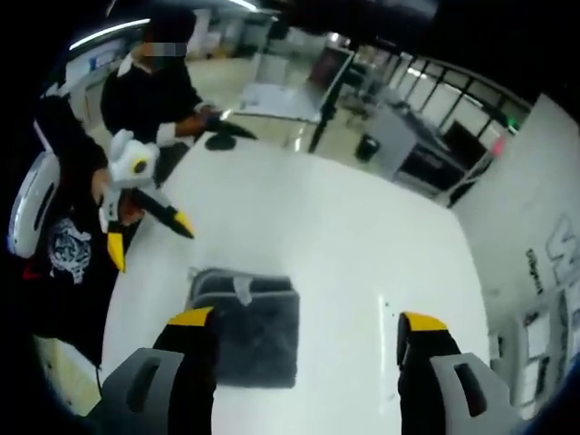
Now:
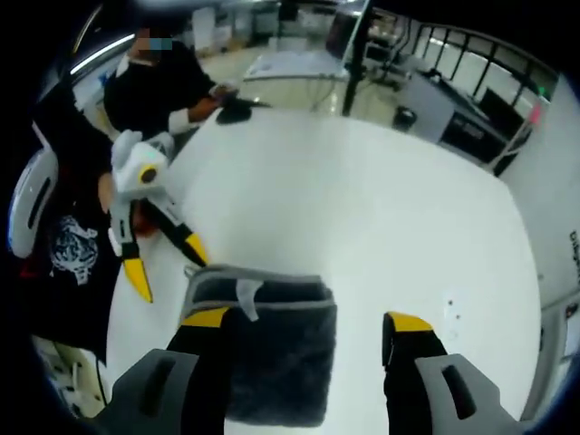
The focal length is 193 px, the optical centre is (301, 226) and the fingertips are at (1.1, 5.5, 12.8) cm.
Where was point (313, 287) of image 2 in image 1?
[284, 284]
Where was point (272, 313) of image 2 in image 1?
[254, 299]
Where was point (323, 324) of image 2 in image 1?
[289, 307]
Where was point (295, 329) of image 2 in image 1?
[270, 310]
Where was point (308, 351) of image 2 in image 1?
[278, 327]
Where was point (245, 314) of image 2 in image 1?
[238, 300]
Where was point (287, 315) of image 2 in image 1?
[264, 300]
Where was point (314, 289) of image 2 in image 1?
[285, 285]
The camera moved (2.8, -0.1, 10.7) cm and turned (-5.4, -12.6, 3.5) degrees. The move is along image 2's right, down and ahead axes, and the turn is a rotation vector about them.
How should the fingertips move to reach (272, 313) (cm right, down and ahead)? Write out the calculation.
Same point in image 1: (254, 299)
Lens distortion: small
Corrected for the turn = (254, 299) rotated by (5.4, 12.6, -3.5) degrees = (302, 279)
Parallax in y = 279 - 313 = -34 px
Pixels from centre = 279 - 226 = 53 px
Depth = (focal length × move down - pixels from centre × move ahead) / parallax = (193 × (-0.1) - 53 × 10.7) / (-34) = (-19.3 - 567.1) / (-34) = -586.4 / (-34) = 17.2 cm
Right of the camera ≈ -2.8 cm
Down from the camera ≈ 8.3 cm
Offset = (right, down, depth) - fingertips = (-2.8, 8.3, 17.2) - (1.1, 5.5, 12.8) = (-3.9, 2.8, 4.4) cm
Would the fingertips close on that exact spot? no
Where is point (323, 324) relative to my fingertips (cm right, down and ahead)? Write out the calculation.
Same point in image 1: (289, 307)
Lens distortion: small
Corrected for the turn = (289, 307) rotated by (5.4, 12.6, -3.5) degrees = (336, 286)
Parallax in y = 286 - 324 = -38 px
Pixels from centre = 286 - 226 = 60 px
Depth = (focal length × move down - pixels from centre × move ahead) / parallax = (193 × (-0.1) - 60 × 10.7) / (-38) = (-19.3 - 642) / (-38) = -661.3 / (-38) = 17.4 cm
Right of the camera ≈ 2.2 cm
Down from the camera ≈ 9.8 cm
Offset = (right, down, depth) - fingertips = (2.2, 9.8, 17.4) - (1.1, 5.5, 12.8) = (1.1, 4.3, 4.6) cm
Would the fingertips close on that exact spot? no
